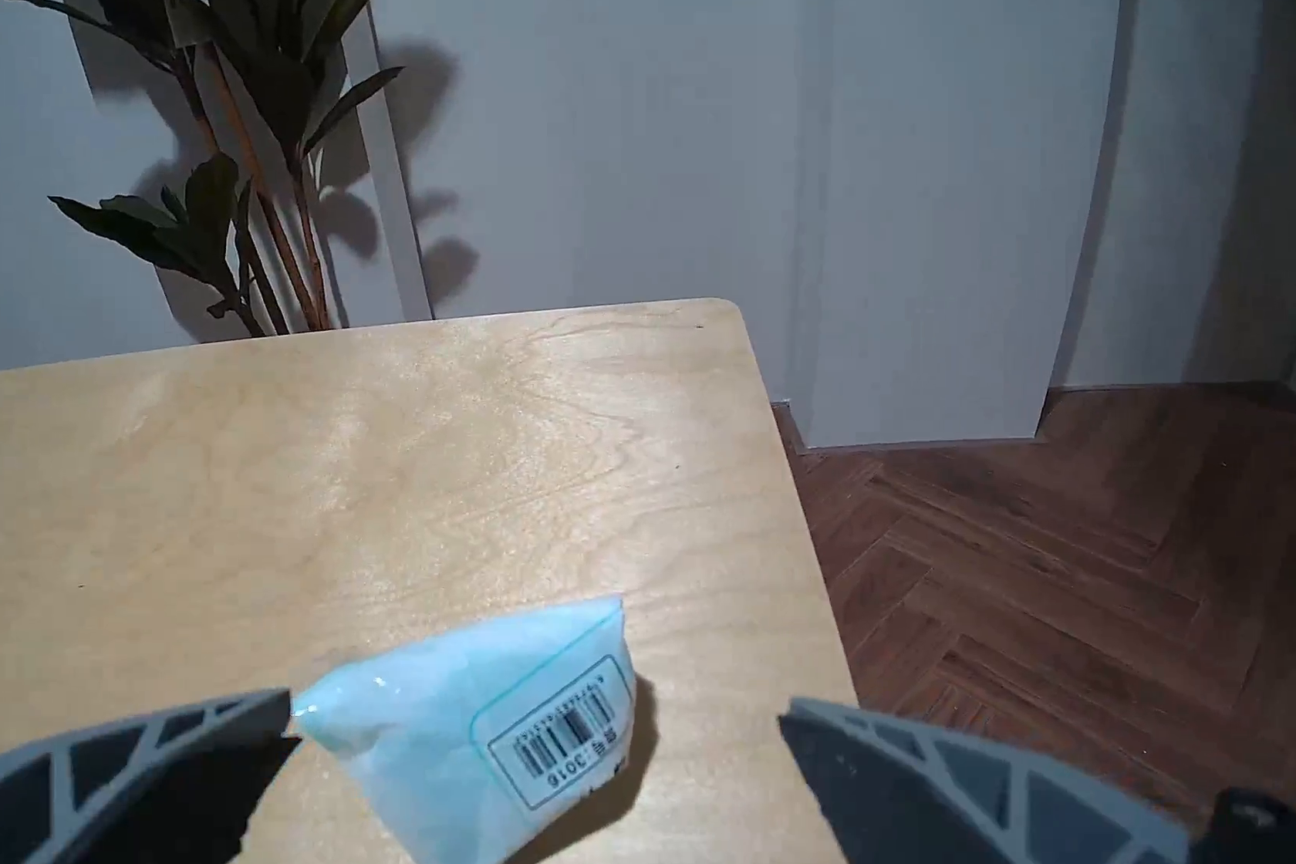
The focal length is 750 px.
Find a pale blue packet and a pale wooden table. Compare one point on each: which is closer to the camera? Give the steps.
Pale blue packet: pixel (480, 733), depth ≈ 16.8 cm
Pale wooden table: pixel (160, 498), depth ≈ 33.6 cm
Comparison: 16.8 < 33.6
Answer: pale blue packet
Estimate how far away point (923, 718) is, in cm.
101.9
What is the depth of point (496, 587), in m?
0.262
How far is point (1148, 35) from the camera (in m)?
1.170
